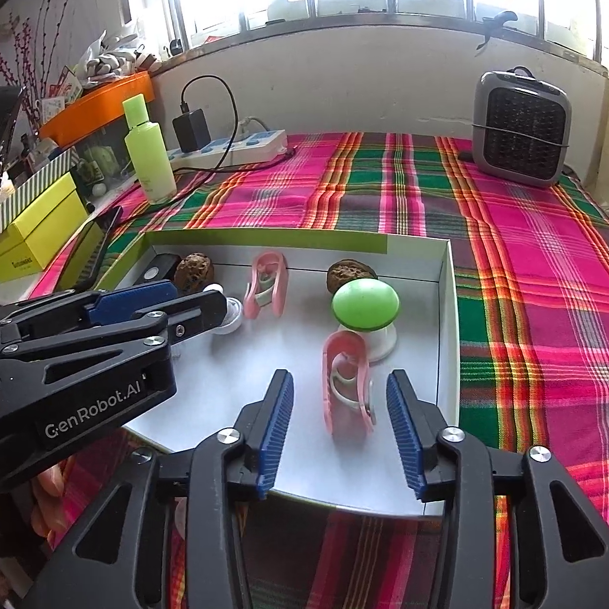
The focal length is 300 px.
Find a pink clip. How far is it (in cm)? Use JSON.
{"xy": [345, 364], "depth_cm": 13.9}
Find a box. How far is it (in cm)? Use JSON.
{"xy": [222, 373], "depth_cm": 15.8}
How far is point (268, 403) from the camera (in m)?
0.091
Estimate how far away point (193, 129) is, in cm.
36.5
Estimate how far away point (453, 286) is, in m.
0.140
